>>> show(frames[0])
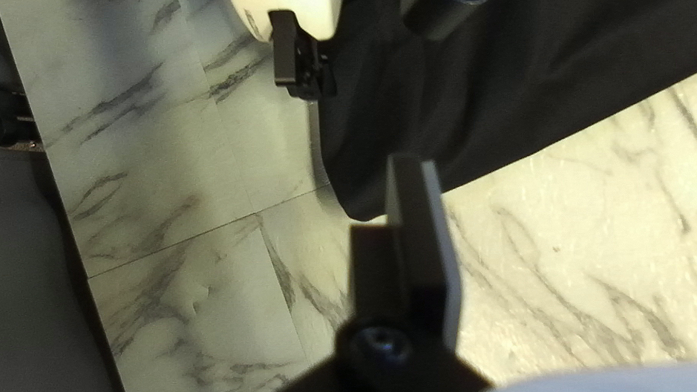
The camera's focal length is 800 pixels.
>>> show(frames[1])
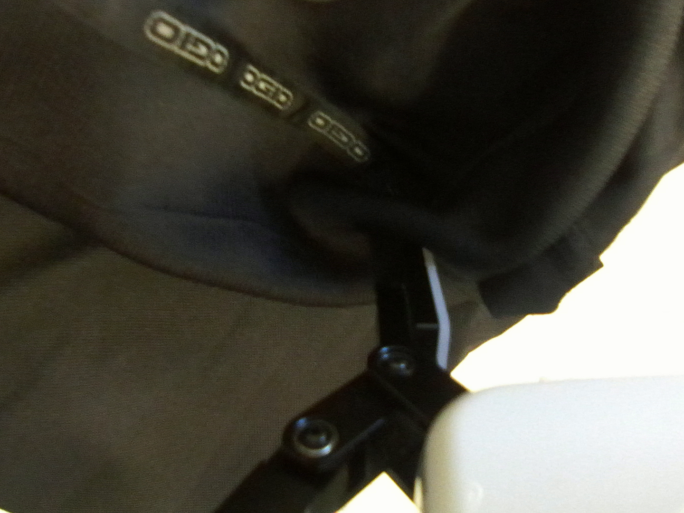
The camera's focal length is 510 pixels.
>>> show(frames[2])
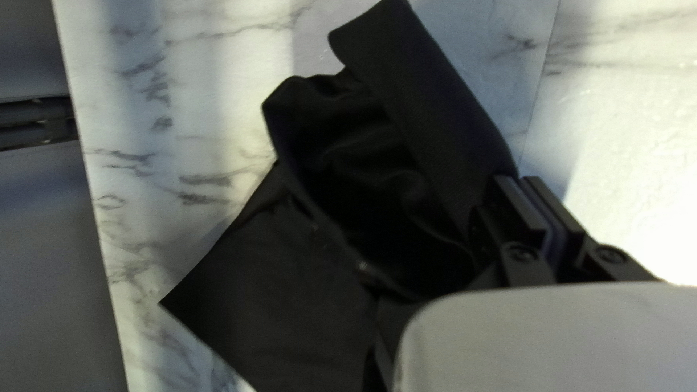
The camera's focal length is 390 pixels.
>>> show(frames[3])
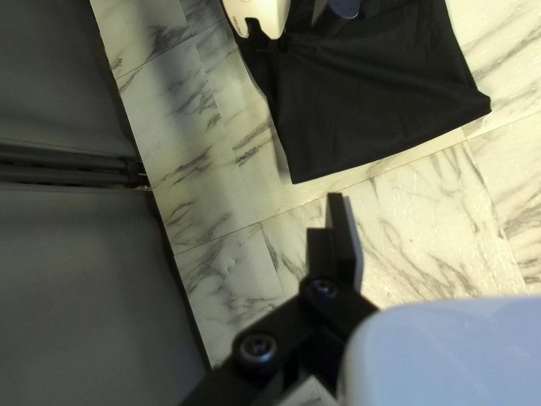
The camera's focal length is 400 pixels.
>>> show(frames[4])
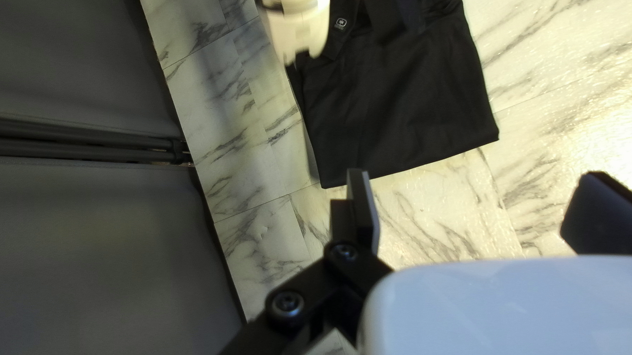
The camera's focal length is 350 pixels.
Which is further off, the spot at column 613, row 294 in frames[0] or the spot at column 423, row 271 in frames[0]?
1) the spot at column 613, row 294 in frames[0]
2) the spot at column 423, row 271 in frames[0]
1)
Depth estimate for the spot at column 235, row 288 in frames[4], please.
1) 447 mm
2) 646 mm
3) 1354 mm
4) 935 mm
2)
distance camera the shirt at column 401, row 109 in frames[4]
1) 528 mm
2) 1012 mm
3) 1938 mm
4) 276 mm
1)
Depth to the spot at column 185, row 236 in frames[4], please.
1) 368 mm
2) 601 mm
2)
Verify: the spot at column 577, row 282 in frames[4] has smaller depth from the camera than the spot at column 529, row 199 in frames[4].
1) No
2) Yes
2)
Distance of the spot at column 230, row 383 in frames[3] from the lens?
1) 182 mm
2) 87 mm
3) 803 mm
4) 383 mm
2)
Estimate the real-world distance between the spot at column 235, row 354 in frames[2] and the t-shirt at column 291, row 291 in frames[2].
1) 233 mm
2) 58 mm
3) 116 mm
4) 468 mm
3)
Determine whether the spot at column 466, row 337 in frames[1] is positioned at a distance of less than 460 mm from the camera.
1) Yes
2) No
1)
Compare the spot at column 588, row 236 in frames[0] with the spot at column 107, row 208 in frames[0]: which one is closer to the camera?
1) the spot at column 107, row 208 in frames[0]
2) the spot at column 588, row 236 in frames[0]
2)
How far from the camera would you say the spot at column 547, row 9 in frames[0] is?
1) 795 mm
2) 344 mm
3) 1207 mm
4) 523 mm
4)
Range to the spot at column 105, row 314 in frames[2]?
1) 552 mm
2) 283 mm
1)
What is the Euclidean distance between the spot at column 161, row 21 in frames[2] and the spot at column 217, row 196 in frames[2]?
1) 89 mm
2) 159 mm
2)
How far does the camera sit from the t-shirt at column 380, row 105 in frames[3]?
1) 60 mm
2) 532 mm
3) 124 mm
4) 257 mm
2)
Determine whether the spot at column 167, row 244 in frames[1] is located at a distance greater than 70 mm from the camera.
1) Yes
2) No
1)
